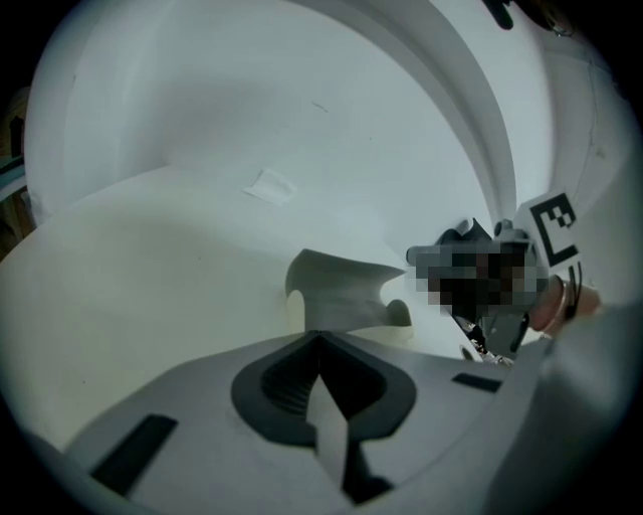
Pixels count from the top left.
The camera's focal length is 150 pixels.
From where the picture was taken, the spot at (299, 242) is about 0.272 m away.
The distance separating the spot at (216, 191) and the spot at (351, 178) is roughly 0.383 m.
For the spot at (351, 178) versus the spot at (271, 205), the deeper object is the spot at (351, 178).
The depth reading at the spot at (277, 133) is 0.325 m.
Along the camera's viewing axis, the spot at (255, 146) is 0.330 m out.
